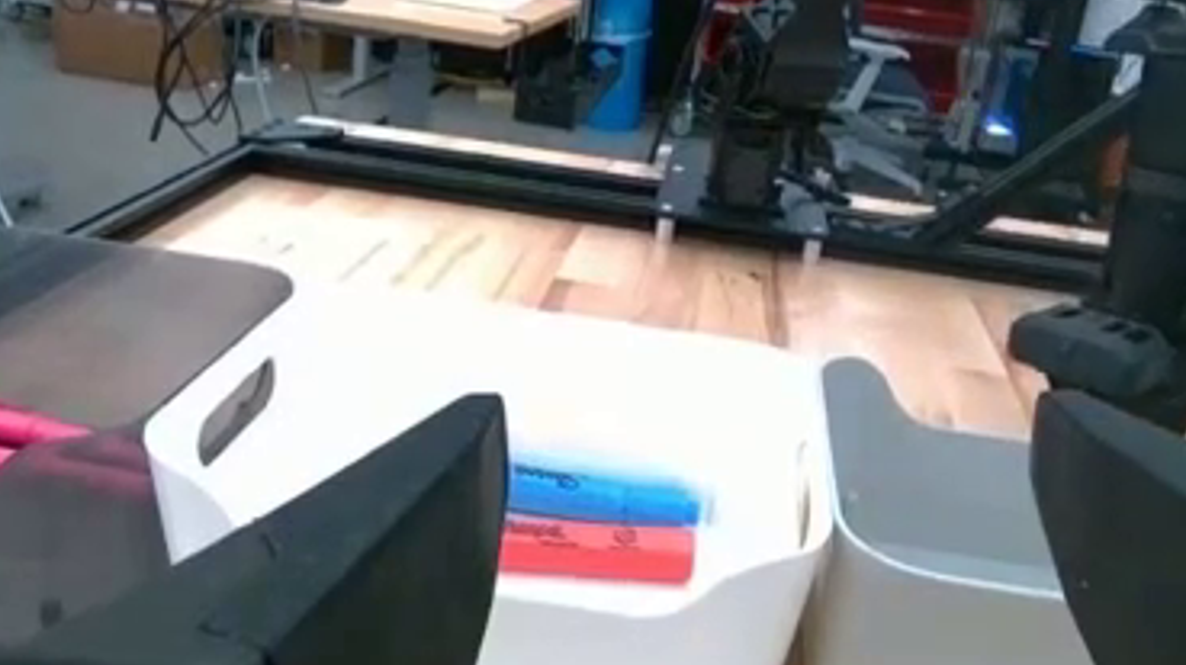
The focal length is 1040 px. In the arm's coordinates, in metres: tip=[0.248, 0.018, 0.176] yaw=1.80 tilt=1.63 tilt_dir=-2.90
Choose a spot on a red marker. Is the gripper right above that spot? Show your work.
Red marker: at (554, 547)
Going straight down, the gripper lands: below the image
Offset right in the image ≈ -0.037 m
Offset up in the image ≈ 0.234 m
Image right, in the arm's axes = (cos(yaw), sin(yaw)) = (cos(1.80), sin(1.80)) = (-0.227, 0.974)
Image up, in the arm's axes = (-sin(yaw), cos(yaw)) = (-0.974, -0.227)
Move = offset right · image right + offset up · image up = -0.037 · (-0.227, 0.974) + 0.234 · (-0.974, -0.227) = (-0.220, -0.089) m
New position = tip + move = (0.248, 0.018) + (-0.220, -0.089) = (0.028, -0.071) m
Distance to move = √((-0.220)² + (-0.089)²) = 0.237 m
Lined up (within 0.02 m)? 0.237 ≥ 0.02, so no
